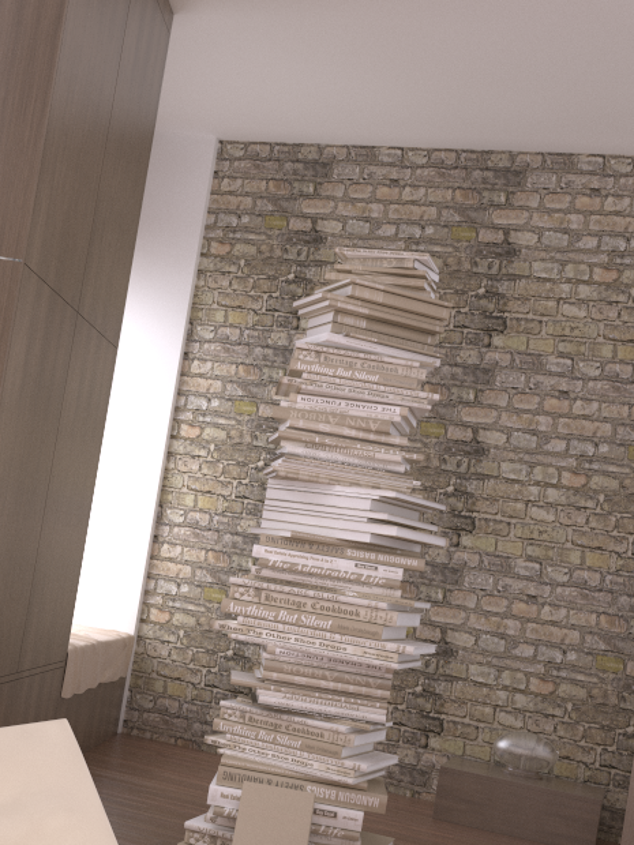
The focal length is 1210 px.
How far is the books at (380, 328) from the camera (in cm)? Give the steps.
Endpoints: (306, 319), (437, 335)
Actual span ~ 43.4 cm
Span in pixels = sqrt((437 - 306)**2 + (335 - 319)**2) = 132 px
Distance = focal length * actual span / span in pixels = 1210 * 43.4 / 132 = 397.8 cm
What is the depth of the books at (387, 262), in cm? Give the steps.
Endpoints: (334, 253), (437, 268)
Actual span ~ 34.0 cm
Span in pixels = sqrt((437 - 334)**2 + (268 - 253)**2) = 104 px
Distance = focal length * actual span / span in pixels = 1210 * 34.0 / 104 = 395.6 cm
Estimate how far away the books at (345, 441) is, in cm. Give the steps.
Endpoints: (276, 432), (409, 446)
Actual span ~ 43.4 cm
Span in pixels = sqrt((409 - 276)**2 + (446 - 432)**2) = 134 px
Distance = focal length * actual span / span in pixels = 1210 * 43.4 / 134 = 391.9 cm
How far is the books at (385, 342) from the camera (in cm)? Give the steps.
Endpoints: (340, 333), (440, 354)
Actual span ~ 33.5 cm
Span in pixels = sqrt((440 - 340)**2 + (354 - 333)**2) = 102 px
Distance = focal length * actual span / span in pixels = 1210 * 33.5 / 102 = 397.4 cm
